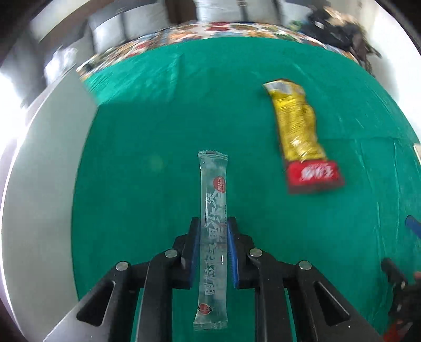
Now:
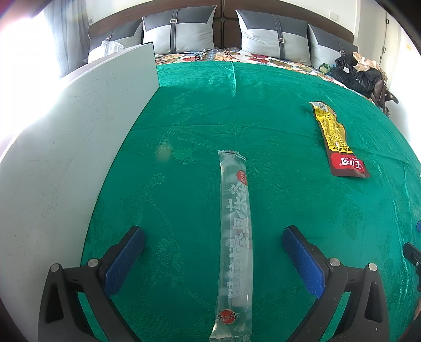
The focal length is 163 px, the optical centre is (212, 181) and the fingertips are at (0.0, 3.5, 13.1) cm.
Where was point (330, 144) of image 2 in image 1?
[289, 149]
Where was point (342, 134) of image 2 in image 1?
[309, 127]
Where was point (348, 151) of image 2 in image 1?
[315, 155]
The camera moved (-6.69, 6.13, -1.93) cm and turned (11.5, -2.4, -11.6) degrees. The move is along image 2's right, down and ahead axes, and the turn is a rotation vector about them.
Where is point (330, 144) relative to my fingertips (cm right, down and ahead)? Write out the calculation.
Match in image 1: (289, 149)
Lens distortion: too large to triangulate
Depth ~ 16.3 cm
Right of the camera ~ 15.1 cm
Down from the camera ~ -4.7 cm
Offset = (right, down, depth) - fingertips = (15.1, -4.7, 16.3) - (0.0, 3.5, 13.1) = (15.1, -8.2, 3.2) cm
Would closing now pinch that exact spot? no
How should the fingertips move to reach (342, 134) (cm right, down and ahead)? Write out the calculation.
Match in image 1: (309, 127)
Lens distortion: too large to triangulate
Depth ~ 17.1 cm
Right of the camera ~ 18.7 cm
Down from the camera ~ -6.7 cm
Offset = (right, down, depth) - fingertips = (18.7, -6.7, 17.1) - (0.0, 3.5, 13.1) = (18.7, -10.2, 4.0) cm
Would closing now pinch that exact spot? no
